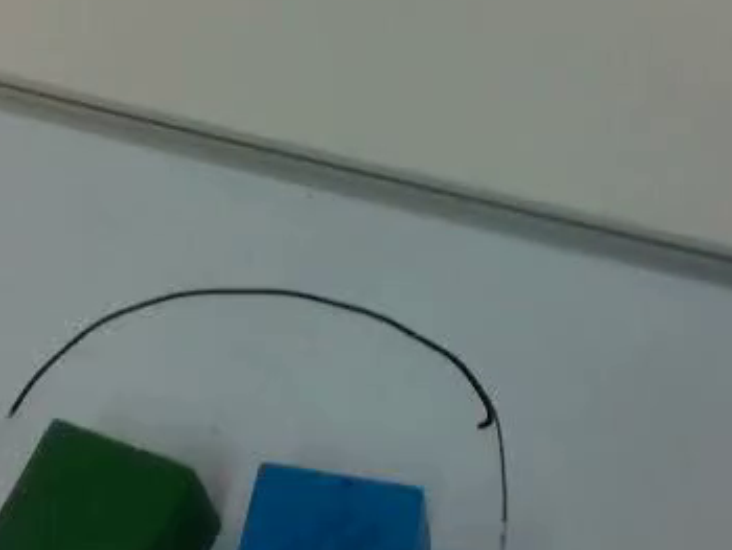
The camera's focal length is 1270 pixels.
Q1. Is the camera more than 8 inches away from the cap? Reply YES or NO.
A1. cap not visible

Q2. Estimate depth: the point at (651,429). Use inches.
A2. 16.6 inches

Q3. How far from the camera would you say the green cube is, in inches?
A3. 14.2 inches

